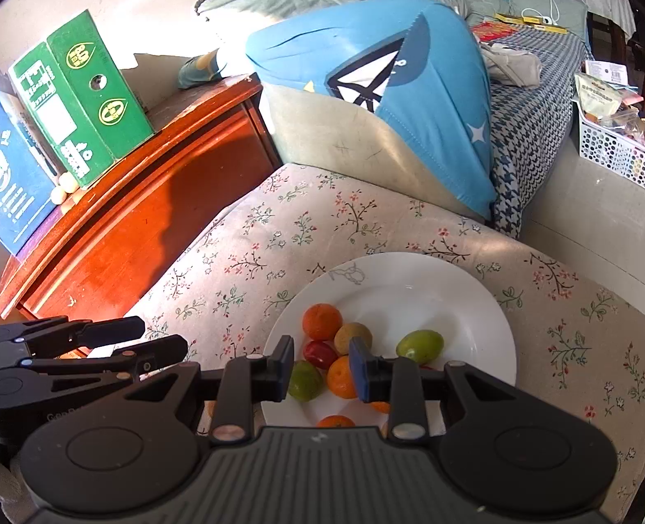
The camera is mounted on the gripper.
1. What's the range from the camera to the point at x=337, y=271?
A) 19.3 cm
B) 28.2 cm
B
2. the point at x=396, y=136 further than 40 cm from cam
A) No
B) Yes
A
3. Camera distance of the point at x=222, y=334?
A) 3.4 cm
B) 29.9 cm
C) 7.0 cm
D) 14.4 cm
B
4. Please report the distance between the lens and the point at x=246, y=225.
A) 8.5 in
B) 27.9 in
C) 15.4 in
C
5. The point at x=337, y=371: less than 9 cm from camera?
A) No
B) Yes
A
